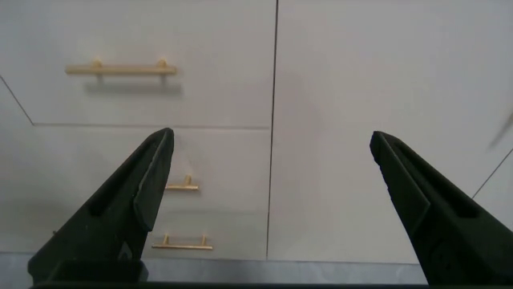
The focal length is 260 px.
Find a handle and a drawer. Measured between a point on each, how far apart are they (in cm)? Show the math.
Handle: pixel (97, 69), depth ≈ 31.4 cm
Drawer: pixel (211, 36), depth ≈ 30.2 cm
Difference in the image plane ≈ 14.4 cm
Depth difference = 31.4 - 30.2 = 1.2 cm
Total distance = √(difference in the image plane² + depth difference²) = √(14.4² + 1.2²) = 14.4 cm
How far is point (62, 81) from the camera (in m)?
0.349
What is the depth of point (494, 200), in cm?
50.4
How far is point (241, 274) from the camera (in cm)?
72.8
